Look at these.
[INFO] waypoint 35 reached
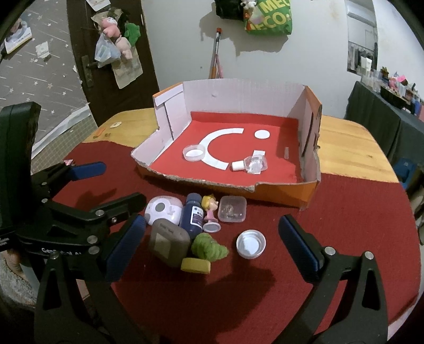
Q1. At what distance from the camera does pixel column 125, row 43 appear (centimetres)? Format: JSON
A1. {"result_cm": 85.7}

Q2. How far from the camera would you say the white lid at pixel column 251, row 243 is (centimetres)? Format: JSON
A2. {"result_cm": 16.2}

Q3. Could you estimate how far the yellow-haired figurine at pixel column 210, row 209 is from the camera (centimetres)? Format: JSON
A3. {"result_cm": 19.8}

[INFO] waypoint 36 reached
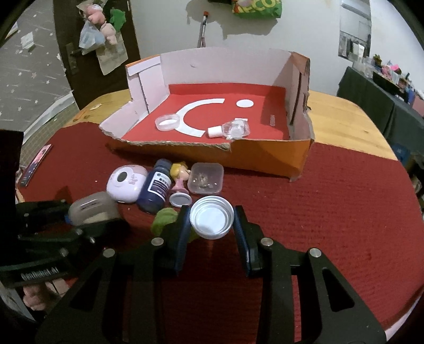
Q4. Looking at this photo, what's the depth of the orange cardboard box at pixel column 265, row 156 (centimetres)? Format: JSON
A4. {"result_cm": 14.0}

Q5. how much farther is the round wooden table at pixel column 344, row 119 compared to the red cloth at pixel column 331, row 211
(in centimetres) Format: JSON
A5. {"result_cm": 12.0}

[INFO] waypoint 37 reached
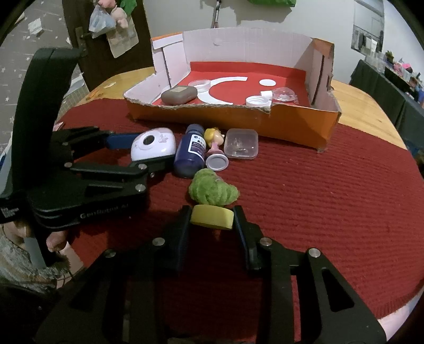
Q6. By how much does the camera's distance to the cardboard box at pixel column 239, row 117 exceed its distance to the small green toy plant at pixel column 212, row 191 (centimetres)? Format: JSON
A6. {"result_cm": 3.6}

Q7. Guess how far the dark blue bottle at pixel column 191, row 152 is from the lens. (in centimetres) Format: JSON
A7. {"result_cm": 13.9}

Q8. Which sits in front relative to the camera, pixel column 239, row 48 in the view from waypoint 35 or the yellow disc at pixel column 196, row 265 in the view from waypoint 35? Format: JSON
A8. {"result": "yellow disc at pixel column 196, row 265 in the view from waypoint 35"}

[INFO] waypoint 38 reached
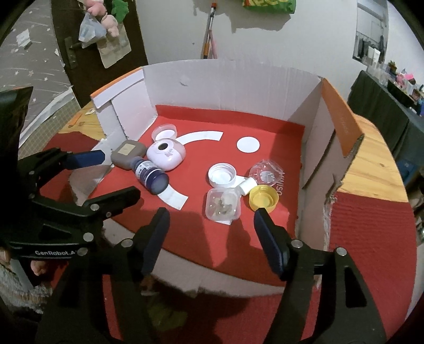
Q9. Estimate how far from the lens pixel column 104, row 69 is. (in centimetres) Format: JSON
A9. {"result_cm": 88.4}

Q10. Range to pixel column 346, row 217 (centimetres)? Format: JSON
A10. {"result_cm": 14.0}

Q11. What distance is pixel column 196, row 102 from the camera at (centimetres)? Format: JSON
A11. {"result_cm": 24.4}

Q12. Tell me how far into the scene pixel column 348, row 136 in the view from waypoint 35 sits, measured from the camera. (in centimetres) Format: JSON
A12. {"result_cm": 29.4}

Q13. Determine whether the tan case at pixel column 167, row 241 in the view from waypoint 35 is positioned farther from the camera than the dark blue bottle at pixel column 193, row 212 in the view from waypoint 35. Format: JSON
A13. {"result": false}

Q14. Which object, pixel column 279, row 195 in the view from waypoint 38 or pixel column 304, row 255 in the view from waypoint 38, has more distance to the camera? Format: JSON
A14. {"result": "pixel column 279, row 195 in the view from waypoint 38"}

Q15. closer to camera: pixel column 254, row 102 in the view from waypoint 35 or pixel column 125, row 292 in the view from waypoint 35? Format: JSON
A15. {"result": "pixel column 125, row 292 in the view from waypoint 35"}

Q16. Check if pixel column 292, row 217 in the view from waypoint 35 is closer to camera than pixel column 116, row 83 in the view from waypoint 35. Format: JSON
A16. {"result": true}

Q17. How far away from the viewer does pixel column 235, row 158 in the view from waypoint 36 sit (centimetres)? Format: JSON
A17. {"result_cm": 15.1}

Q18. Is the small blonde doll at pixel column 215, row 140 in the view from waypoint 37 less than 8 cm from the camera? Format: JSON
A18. {"result": false}

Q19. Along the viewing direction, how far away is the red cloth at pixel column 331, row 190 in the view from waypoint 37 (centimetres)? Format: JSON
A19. {"result_cm": 12.5}

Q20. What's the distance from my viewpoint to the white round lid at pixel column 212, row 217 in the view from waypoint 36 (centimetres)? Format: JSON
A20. {"result_cm": 11.6}

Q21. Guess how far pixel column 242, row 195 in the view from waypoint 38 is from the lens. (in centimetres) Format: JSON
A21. {"result_cm": 17.4}

